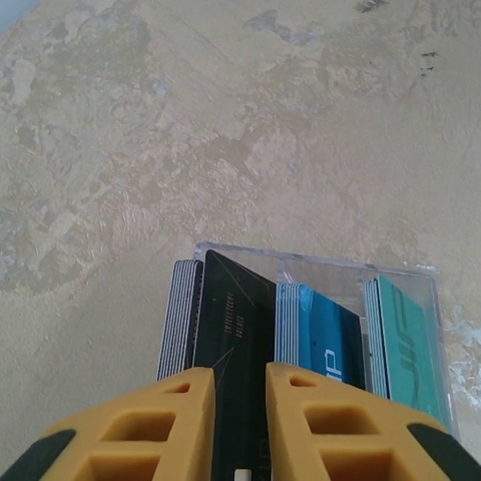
Question: Would shifting the gripper slightly rightward, as seen by the camera, bring it nearer to the teal-green plastic card seen at (408, 351)?
(a) yes
(b) no
Answer: a

Question: Going to the teal-green plastic card seen at (408, 351) after the black plastic card seen at (237, 336), would the gripper head right or left?
(a) right
(b) left
Answer: a

